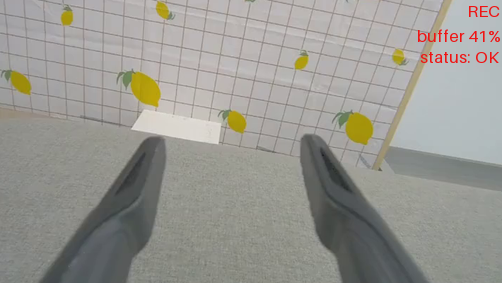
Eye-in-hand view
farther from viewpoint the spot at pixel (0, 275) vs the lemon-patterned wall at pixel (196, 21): The lemon-patterned wall at pixel (196, 21).
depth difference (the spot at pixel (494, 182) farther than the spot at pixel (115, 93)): 311 millimetres.
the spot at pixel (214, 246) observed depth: 284 millimetres.
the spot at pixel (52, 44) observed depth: 851 millimetres.
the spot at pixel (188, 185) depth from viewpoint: 349 millimetres.
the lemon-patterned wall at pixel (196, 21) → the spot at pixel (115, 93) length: 305 millimetres.
